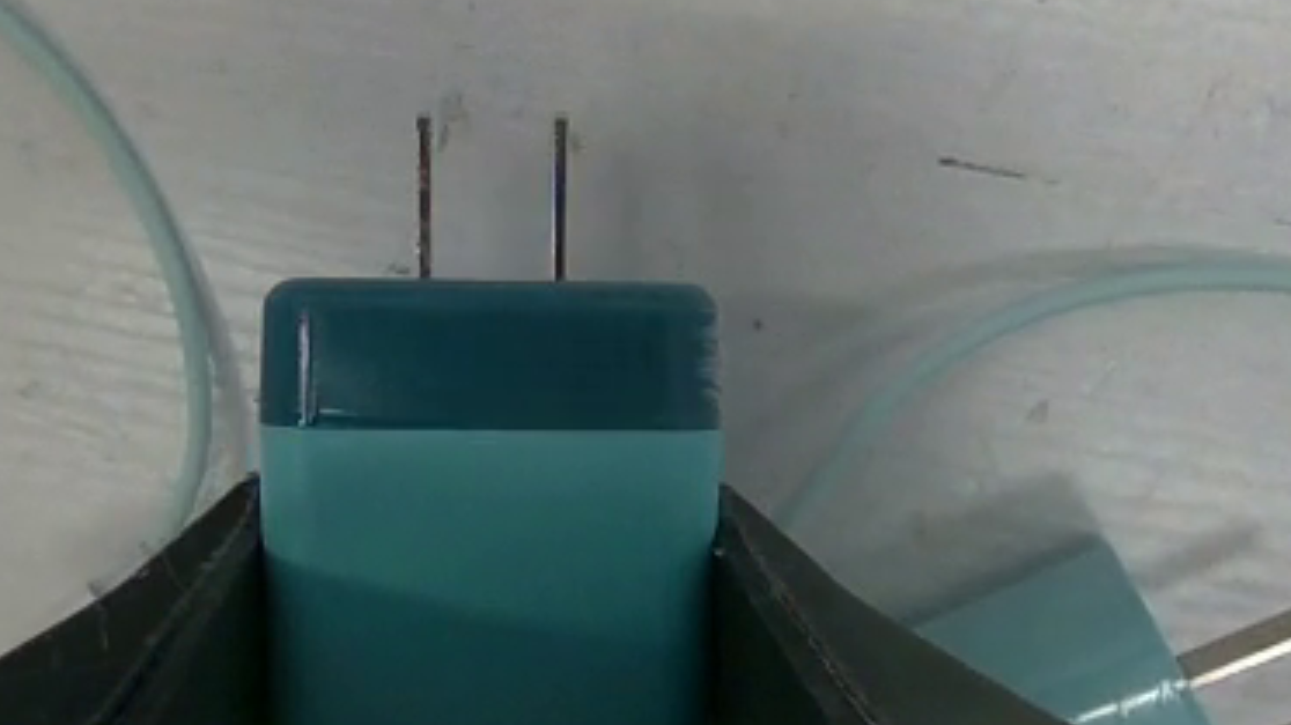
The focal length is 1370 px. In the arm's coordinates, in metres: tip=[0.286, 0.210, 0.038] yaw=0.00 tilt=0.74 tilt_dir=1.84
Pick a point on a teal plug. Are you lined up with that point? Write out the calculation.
Teal plug: at (484, 522)
Going straight down, the gripper lands at: (490, 518)
Error right in the picture ≈ 0.006 m
Error up in the picture ≈ 0.008 m
Picture right, in the arm's axes = (cos(yaw), sin(yaw)) = (cos(0.00), sin(0.00)) = (1.000, 0.000)
Picture up, in the arm's axes = (-sin(yaw), cos(yaw)) = (0.000, 1.000)
Move = error right × picture right + error up × picture up = 0.006 × (1.000, 0.000) + 0.008 × (0.000, 1.000) = (0.006, 0.008) m
New position = tip + move = (0.286, 0.210) + (0.006, 0.008) = (0.292, 0.218) m
Length of the move = √(0.006² + 0.008²) = 0.010 m
Lined up (within 0.02 m)? 0.010 < 0.02, so yes
